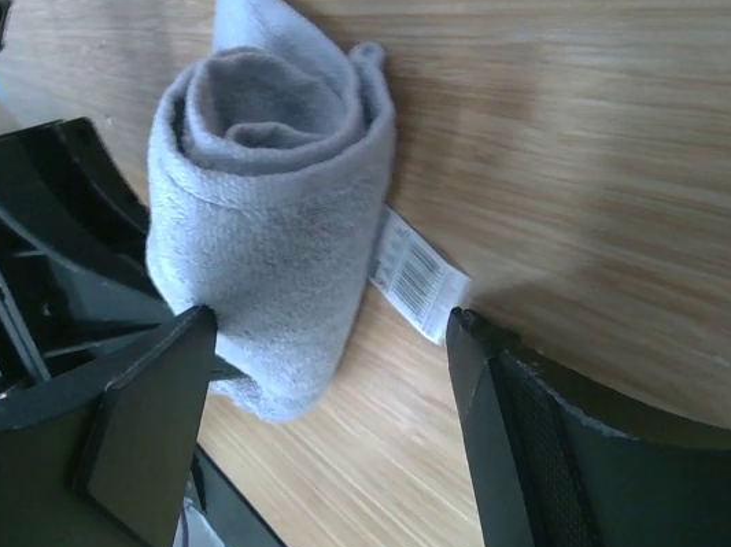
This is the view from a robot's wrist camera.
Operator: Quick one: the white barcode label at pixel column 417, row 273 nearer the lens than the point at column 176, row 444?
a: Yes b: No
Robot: b
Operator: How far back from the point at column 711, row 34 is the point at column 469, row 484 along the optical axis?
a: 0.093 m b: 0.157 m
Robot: a
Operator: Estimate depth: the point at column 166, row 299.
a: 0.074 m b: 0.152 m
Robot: b
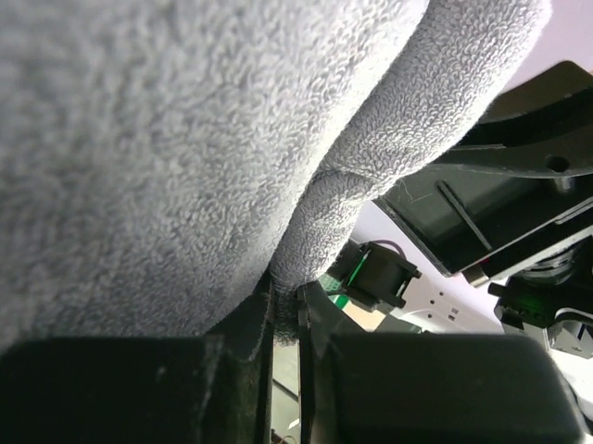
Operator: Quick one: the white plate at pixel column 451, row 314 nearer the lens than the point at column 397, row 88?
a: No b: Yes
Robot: a
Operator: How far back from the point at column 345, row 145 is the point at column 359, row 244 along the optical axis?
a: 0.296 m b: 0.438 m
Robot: b
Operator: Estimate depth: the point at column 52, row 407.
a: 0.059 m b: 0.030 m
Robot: b
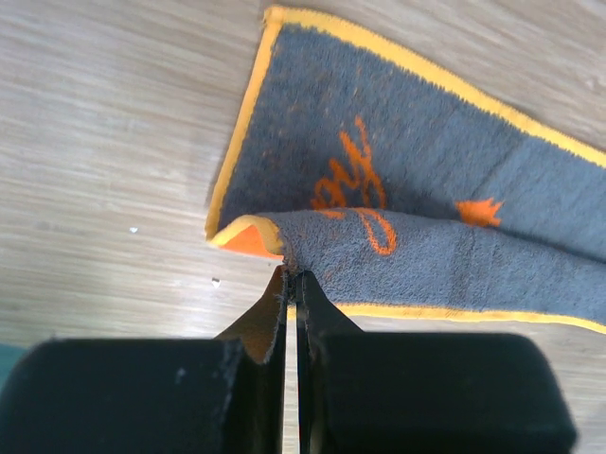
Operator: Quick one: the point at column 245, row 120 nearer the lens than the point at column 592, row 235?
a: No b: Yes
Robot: b
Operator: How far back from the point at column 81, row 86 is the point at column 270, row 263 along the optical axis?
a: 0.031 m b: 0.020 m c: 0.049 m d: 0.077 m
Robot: d
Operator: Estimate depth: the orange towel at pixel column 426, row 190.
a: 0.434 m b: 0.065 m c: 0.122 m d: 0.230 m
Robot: d
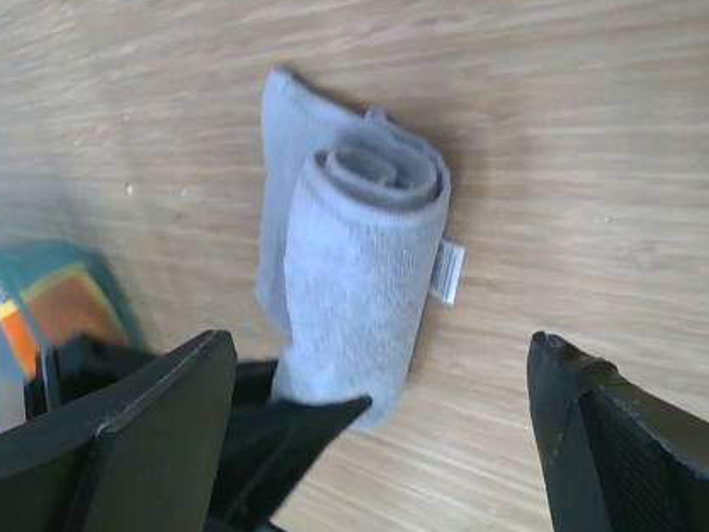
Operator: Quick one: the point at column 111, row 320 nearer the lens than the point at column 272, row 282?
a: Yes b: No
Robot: b
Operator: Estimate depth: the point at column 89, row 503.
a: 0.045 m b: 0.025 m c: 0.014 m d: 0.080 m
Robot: d
